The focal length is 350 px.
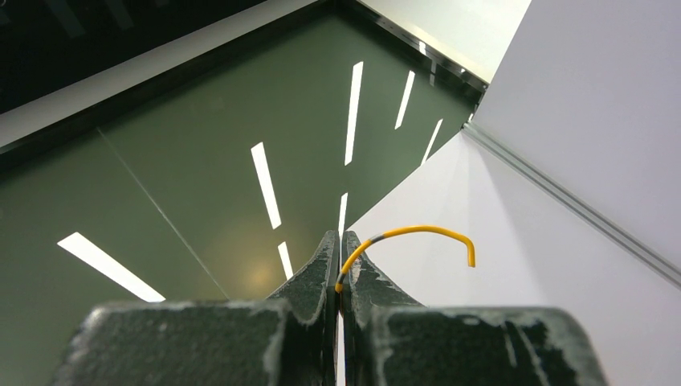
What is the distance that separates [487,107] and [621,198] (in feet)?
1.254

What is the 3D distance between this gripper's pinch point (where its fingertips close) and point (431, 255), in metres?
0.722

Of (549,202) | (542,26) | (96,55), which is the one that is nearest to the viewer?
(542,26)

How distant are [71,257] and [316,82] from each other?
0.913 meters

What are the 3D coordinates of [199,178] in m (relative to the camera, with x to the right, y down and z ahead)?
(-0.434, -0.048, 1.024)

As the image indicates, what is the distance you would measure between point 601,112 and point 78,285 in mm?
1271

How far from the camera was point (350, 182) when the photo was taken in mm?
1086

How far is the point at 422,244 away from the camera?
0.841m

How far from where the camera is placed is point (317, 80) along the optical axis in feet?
4.208

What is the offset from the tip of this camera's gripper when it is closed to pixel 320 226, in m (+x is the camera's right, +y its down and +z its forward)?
(-0.071, 0.074, 0.851)

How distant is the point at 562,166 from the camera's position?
2.862 ft

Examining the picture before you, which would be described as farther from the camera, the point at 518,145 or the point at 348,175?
the point at 348,175

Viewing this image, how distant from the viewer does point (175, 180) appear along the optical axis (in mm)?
1010

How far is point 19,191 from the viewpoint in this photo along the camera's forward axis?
36.88 inches

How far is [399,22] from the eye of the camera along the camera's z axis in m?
1.446

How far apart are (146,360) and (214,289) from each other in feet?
3.063

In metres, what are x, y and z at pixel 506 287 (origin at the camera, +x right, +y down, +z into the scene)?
(0.371, 0.216, 0.800)

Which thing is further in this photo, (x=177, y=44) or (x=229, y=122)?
(x=177, y=44)

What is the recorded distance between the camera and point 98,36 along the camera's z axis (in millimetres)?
1040

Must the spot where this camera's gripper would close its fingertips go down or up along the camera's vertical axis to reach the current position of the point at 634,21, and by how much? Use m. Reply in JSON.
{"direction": "up", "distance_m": 0.323}

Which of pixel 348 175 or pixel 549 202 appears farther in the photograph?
pixel 348 175

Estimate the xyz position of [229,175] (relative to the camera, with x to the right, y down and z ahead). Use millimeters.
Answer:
(-350, -56, 1039)

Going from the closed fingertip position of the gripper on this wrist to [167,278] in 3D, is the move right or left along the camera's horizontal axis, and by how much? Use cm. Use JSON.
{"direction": "left", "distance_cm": 45.2}

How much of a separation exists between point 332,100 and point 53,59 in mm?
839

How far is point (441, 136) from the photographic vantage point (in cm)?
124.2

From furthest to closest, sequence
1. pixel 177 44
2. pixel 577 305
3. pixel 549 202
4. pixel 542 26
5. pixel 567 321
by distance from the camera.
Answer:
1. pixel 177 44
2. pixel 549 202
3. pixel 577 305
4. pixel 542 26
5. pixel 567 321

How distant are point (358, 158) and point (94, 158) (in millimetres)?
792
